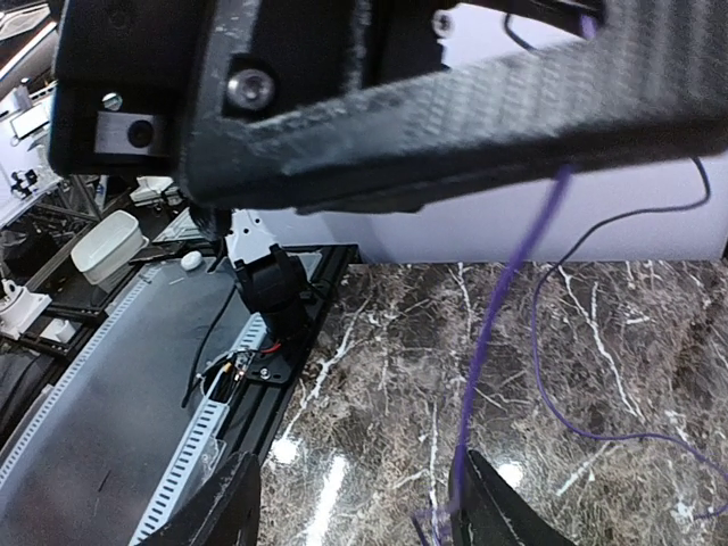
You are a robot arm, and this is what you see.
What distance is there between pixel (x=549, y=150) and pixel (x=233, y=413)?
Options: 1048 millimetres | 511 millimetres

511 millimetres

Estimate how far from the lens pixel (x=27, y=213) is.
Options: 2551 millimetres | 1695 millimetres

2551 millimetres

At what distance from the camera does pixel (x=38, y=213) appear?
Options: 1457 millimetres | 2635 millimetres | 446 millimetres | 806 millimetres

2635 millimetres

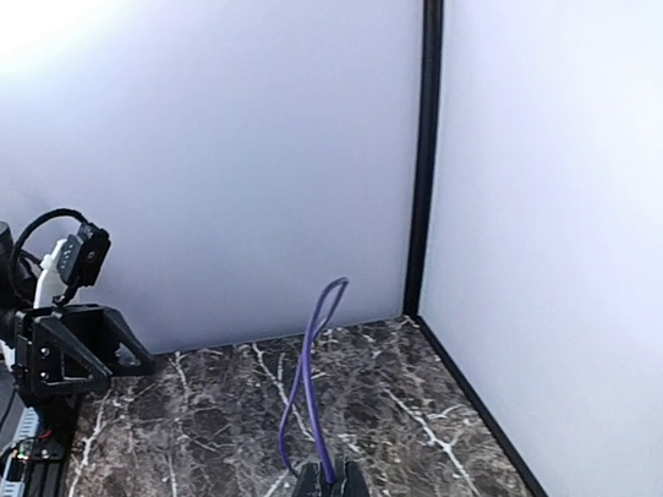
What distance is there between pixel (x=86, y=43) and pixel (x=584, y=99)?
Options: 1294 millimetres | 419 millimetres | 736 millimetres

736 millimetres

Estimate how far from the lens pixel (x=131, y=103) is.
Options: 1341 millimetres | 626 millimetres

626 millimetres

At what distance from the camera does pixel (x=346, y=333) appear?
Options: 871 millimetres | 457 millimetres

871 millimetres

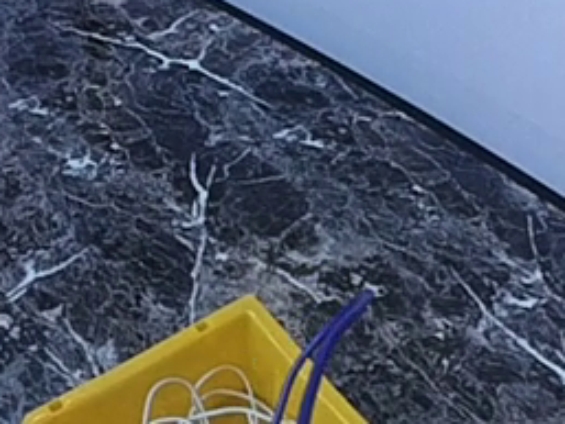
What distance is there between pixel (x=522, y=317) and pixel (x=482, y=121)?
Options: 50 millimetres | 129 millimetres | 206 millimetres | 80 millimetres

206 millimetres

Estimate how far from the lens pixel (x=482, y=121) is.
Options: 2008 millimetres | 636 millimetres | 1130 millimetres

636 millimetres

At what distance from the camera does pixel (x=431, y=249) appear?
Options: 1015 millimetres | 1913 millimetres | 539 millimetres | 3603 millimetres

539 millimetres

